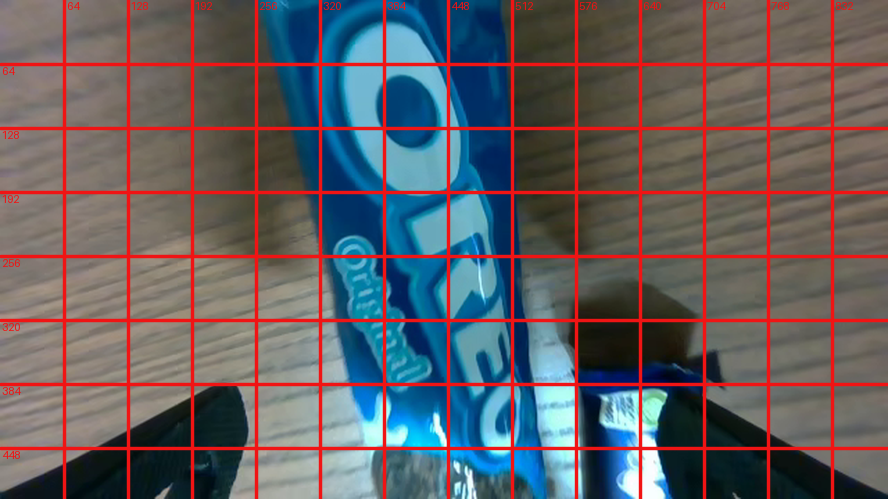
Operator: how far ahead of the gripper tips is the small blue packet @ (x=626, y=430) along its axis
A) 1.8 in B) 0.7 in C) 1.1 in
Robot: B) 0.7 in
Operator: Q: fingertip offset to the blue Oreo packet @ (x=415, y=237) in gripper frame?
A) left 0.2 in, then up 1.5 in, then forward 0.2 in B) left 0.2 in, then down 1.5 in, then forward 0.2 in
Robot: A) left 0.2 in, then up 1.5 in, then forward 0.2 in
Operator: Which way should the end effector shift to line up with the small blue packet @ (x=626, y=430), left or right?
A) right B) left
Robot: A) right
